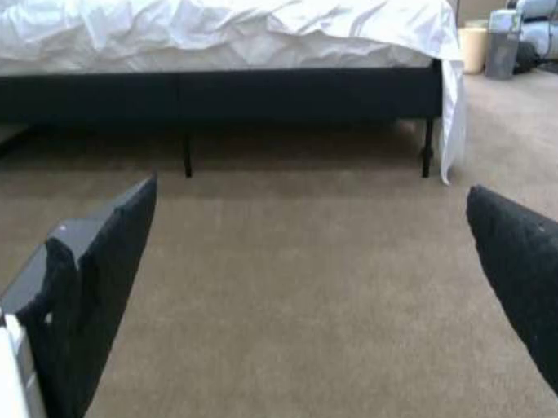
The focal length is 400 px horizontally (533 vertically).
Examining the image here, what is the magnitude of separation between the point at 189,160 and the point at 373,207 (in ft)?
2.595

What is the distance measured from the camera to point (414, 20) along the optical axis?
4.615 ft

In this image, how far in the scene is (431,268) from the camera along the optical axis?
3.628ft

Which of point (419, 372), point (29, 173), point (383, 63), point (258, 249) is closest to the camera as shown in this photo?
point (419, 372)

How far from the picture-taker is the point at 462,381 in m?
0.807

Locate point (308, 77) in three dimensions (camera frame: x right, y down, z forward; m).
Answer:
(0.115, -0.377, 1.498)

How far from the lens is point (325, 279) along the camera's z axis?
1.087 metres

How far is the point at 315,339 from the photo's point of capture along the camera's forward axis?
0.917m

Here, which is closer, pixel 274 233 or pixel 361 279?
pixel 361 279

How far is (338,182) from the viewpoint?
155.1 cm

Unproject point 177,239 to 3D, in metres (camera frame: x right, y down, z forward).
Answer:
(-0.326, 0.073, 1.279)

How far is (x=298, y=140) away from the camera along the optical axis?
194.5 centimetres

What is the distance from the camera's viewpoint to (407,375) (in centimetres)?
82.7

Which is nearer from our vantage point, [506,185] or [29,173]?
[506,185]

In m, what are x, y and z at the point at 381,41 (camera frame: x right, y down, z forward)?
(0.372, -0.457, 1.419)

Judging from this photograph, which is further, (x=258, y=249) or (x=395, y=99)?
(x=395, y=99)

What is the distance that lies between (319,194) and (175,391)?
823 millimetres

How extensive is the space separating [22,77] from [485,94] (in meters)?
2.571

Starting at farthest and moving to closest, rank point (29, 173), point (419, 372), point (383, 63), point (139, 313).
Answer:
point (29, 173) > point (383, 63) > point (139, 313) > point (419, 372)

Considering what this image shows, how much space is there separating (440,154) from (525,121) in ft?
3.077

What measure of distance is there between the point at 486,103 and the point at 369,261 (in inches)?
67.92

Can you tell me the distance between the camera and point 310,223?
1318mm

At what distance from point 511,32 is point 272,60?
2.296 meters
